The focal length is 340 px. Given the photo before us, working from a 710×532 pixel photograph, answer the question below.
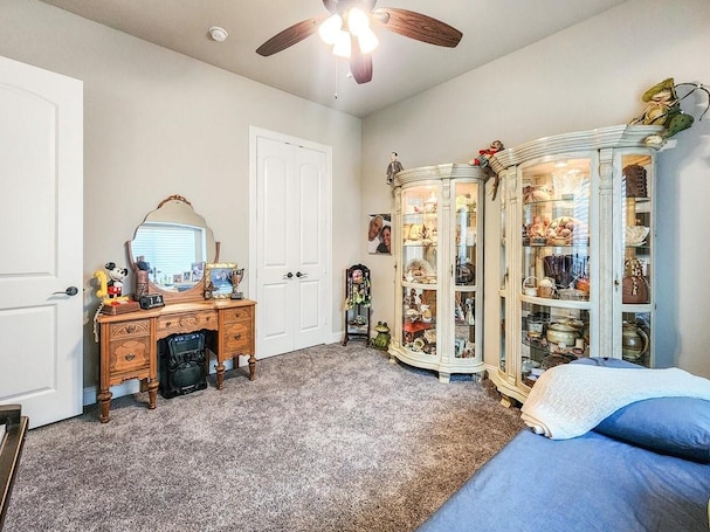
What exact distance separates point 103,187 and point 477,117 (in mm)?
3346

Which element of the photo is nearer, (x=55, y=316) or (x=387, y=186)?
(x=55, y=316)

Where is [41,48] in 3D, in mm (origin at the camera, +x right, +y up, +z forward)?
(-2249, 1561, 2427)

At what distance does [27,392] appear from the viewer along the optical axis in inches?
86.3

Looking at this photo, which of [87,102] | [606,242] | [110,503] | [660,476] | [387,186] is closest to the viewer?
[660,476]

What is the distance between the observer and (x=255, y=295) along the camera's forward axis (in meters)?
3.58

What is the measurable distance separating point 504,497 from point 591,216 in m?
2.01

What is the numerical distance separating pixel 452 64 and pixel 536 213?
5.51 ft

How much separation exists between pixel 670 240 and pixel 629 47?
54.0 inches

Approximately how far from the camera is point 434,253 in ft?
10.8

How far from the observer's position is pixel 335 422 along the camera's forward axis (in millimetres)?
2338

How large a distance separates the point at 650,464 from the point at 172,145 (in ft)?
12.1

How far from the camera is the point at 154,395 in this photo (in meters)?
2.52

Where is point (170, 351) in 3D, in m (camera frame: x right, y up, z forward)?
(-1.49, -0.69, 2.71)

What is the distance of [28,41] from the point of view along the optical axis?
93.8 inches

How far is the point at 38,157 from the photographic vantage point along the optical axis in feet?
7.28

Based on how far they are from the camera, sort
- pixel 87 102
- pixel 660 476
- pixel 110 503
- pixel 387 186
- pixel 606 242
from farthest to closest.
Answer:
1. pixel 387 186
2. pixel 87 102
3. pixel 606 242
4. pixel 110 503
5. pixel 660 476

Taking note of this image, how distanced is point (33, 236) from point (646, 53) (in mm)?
4277

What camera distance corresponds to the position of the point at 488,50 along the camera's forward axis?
295 cm

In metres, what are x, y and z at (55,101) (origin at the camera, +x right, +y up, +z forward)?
(-2.01, 1.11, 2.26)

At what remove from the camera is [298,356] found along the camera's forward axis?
12.3 ft

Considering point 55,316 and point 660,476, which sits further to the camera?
point 55,316

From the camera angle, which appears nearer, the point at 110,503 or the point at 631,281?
the point at 110,503
